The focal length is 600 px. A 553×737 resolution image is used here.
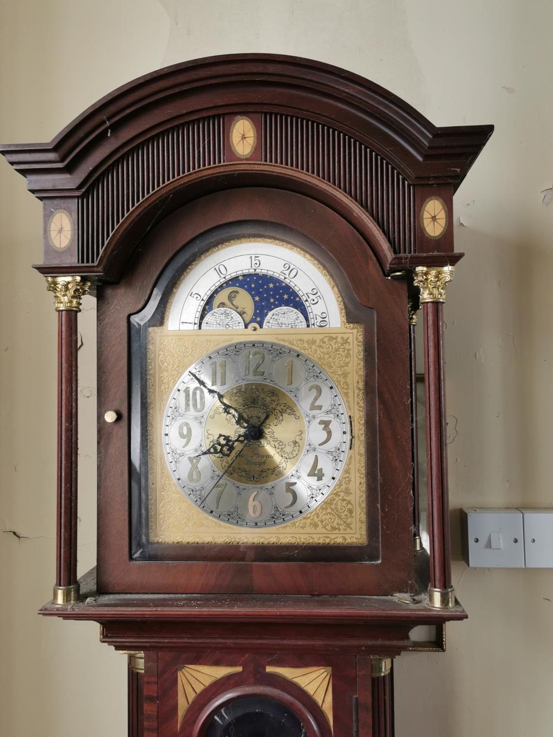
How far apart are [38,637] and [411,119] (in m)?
1.28

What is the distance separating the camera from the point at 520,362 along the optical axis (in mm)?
1284

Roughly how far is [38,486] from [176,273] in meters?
0.65

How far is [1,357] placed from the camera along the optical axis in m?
1.35

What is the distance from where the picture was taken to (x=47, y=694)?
1320 mm

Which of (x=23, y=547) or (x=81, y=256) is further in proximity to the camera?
(x=23, y=547)

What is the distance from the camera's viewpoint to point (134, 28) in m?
1.37

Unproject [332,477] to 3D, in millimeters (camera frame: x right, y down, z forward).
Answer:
(89, 173, 957)

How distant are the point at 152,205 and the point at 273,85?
0.86 ft

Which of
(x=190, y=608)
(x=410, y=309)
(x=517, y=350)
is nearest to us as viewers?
(x=190, y=608)

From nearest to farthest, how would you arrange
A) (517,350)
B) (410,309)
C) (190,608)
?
(190,608), (410,309), (517,350)

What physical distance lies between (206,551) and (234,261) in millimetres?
473

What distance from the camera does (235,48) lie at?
1348mm

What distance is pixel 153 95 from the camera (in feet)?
3.02

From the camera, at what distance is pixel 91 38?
1.37m

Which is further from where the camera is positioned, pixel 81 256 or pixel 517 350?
pixel 517 350

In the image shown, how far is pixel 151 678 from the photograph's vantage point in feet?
3.12

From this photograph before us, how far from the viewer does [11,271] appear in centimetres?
136

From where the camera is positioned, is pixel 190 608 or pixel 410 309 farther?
pixel 410 309

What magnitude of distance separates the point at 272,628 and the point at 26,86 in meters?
1.27

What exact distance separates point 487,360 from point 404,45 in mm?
714

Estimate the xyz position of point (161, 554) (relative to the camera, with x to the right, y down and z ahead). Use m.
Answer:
(-0.19, 0.30, 0.97)

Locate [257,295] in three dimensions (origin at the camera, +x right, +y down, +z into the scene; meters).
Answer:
(-0.03, -0.12, 0.98)
